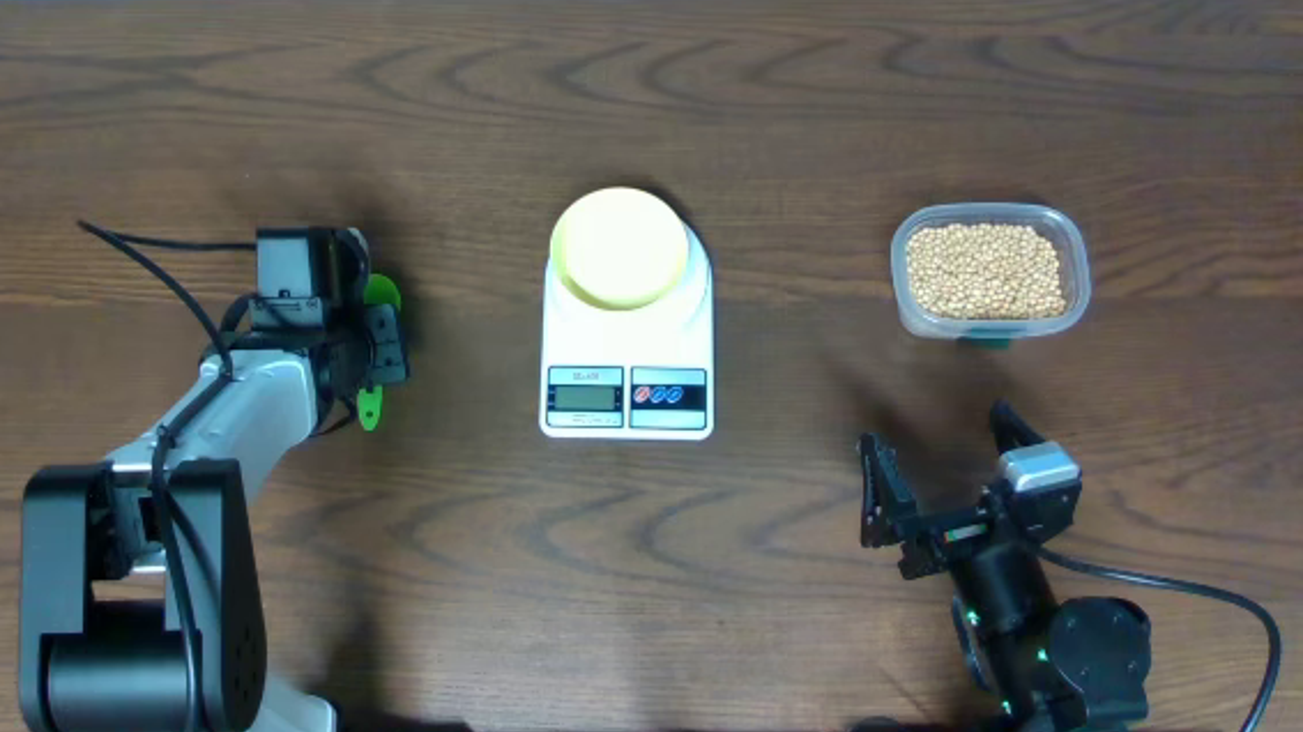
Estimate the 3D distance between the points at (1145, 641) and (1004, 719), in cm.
15.0
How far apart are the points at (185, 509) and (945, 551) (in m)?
0.47
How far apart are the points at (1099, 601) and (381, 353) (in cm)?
54.1
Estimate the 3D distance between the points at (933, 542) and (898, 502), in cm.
3.2
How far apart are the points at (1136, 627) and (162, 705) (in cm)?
51.3
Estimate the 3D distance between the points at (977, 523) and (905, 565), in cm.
6.2
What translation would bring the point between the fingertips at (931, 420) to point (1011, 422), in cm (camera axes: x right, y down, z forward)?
5.2, 0.1, -1.4
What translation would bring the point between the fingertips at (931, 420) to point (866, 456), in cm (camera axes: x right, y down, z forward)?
-4.9, 2.6, -0.9
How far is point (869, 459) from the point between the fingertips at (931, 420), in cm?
5.6
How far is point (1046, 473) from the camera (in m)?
0.71
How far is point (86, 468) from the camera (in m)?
0.49
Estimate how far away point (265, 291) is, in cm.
72.9
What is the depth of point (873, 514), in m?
0.74
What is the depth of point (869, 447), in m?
0.74
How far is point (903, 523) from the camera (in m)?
0.68
